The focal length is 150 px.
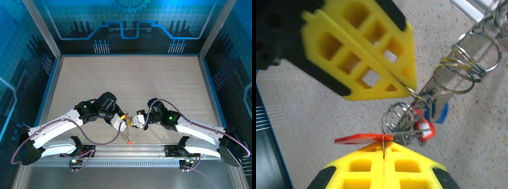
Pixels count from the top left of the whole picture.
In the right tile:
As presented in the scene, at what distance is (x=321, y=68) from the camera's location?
0.225 feet

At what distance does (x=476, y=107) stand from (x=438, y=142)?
3.02 inches

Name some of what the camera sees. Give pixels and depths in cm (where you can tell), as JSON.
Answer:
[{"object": "blue-headed key", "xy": [442, 112]}, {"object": "flat red tag", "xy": [361, 138], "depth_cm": 8.2}, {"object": "coiled keyring", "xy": [398, 116]}, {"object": "red-headed key", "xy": [426, 132]}]

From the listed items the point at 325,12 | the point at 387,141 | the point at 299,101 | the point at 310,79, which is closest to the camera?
the point at 325,12

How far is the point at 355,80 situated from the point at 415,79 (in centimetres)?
3.4

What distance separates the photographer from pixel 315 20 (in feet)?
0.204

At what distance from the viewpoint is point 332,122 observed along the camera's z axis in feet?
1.270

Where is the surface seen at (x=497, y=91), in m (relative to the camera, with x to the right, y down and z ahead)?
(0.145, -0.003, 0.190)

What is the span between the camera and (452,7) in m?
0.213

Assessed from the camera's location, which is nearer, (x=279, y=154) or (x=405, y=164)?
(x=405, y=164)

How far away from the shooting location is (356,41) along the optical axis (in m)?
0.070

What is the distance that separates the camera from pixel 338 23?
65mm

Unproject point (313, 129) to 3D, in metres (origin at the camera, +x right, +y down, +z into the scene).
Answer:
(-0.198, 0.101, 0.440)

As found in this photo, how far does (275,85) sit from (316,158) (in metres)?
0.334

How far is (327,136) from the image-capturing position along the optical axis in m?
0.402

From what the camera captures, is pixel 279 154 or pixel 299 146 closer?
pixel 299 146

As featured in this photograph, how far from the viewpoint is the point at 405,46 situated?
78mm

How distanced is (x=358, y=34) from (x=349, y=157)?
0.057 m
